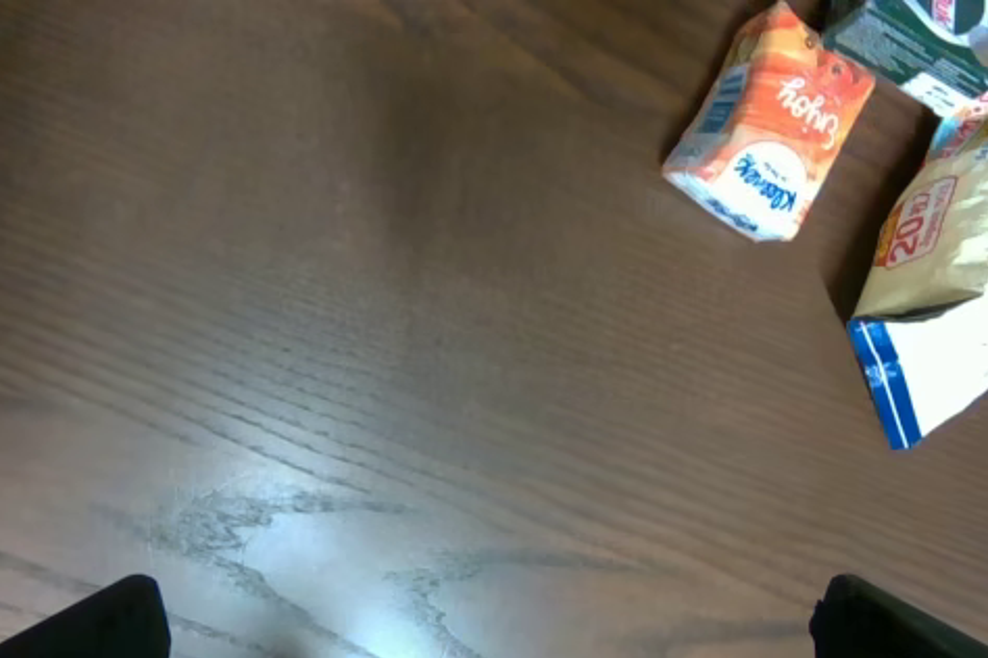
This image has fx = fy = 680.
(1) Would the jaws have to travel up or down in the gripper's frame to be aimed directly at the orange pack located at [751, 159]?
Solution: up
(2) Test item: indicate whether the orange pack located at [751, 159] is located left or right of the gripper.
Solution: right
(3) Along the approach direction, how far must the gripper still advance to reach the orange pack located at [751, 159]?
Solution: 0.186 m
